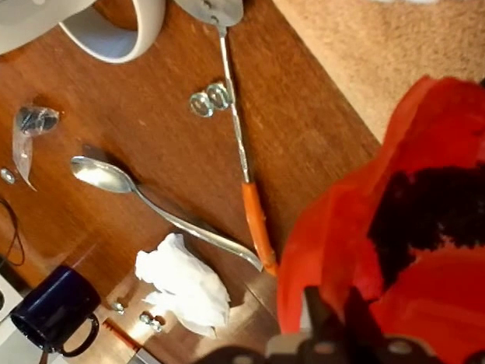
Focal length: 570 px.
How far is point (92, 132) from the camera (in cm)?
53.4
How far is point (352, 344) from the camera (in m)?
0.135
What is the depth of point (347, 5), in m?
0.287
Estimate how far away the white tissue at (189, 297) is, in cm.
61.6
